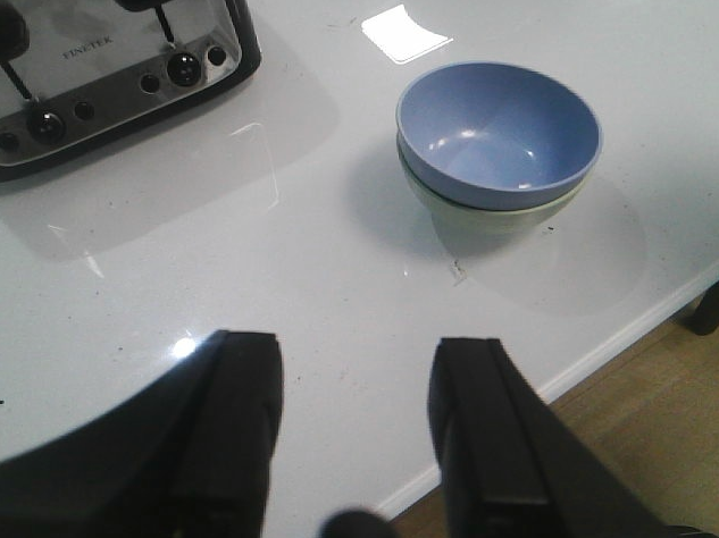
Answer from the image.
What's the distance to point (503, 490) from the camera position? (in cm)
7.6 centimetres

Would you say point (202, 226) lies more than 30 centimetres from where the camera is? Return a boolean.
true

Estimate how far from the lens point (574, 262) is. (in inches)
15.1 inches

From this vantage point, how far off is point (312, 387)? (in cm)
35.0 centimetres

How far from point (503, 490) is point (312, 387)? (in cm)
28.2 centimetres

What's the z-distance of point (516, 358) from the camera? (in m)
0.350 metres

